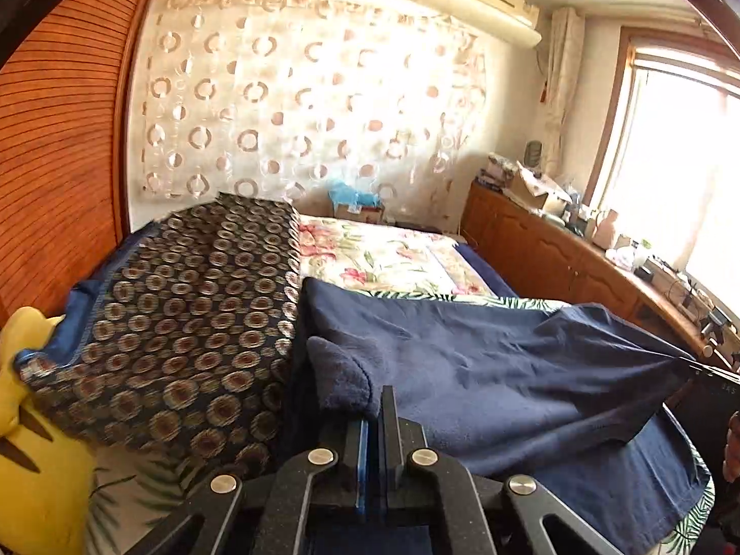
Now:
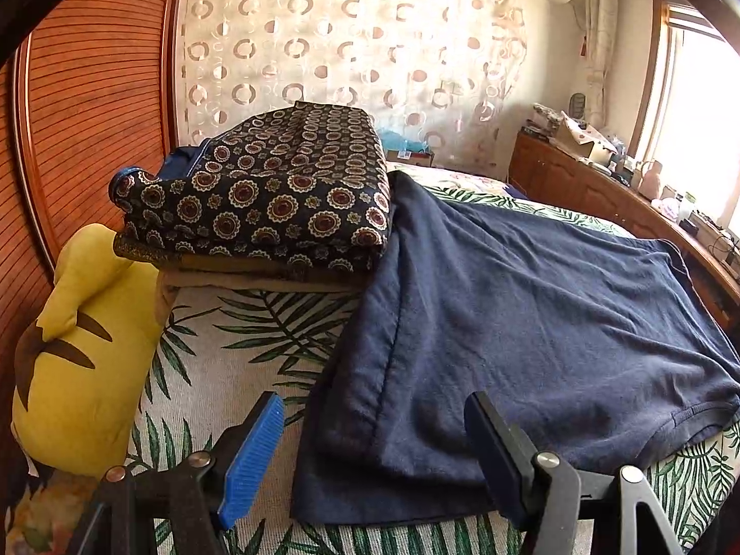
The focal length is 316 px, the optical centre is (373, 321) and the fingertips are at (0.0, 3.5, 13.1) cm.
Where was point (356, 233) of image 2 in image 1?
[240, 455]
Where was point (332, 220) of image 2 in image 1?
[214, 442]
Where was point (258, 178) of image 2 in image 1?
[140, 388]
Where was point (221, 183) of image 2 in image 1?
[105, 392]
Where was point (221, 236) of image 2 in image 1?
[115, 439]
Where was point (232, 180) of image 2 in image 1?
[115, 390]
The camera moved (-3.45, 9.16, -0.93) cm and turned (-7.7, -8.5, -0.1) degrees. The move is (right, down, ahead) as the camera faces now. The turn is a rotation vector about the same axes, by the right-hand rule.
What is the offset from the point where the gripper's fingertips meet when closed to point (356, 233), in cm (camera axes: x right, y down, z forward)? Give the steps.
In image 1: (240, 455)
Lens distortion: too large to triangulate
Depth ≈ 16.0 cm
Right of the camera = (x - centre x) * depth / focal length = (356 - 373) * 16.0 / 316 = -0.9 cm
Down from the camera = (y - centre y) * depth / focal length = (233 - 321) * 16.0 / 316 = -4.5 cm
From the fingertips = (right, down, depth) - fingertips = (-0.9, -4.5, 16.0) - (0.0, 3.5, 13.1) = (-0.9, -8.0, 2.9) cm
Is that point where the fingertips would close? no
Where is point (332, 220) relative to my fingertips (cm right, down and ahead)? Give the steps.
In image 1: (214, 442)
Lens distortion: too large to triangulate
Depth ≈ 15.7 cm
Right of the camera ≈ -2.1 cm
Down from the camera ≈ -5.2 cm
From the fingertips = (right, down, depth) - fingertips = (-2.1, -5.2, 15.7) - (0.0, 3.5, 13.1) = (-2.1, -8.7, 2.6) cm
Is that point where the fingertips would close? no
